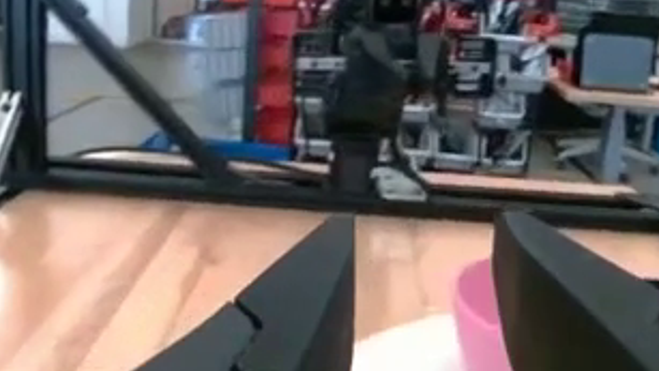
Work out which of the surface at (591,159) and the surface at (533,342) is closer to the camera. surface at (533,342)
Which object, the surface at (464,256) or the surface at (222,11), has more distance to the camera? surface at (222,11)
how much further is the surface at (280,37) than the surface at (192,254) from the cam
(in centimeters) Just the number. 208
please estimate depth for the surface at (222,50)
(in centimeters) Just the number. 296
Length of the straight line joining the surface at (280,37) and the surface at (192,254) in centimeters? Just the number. 218
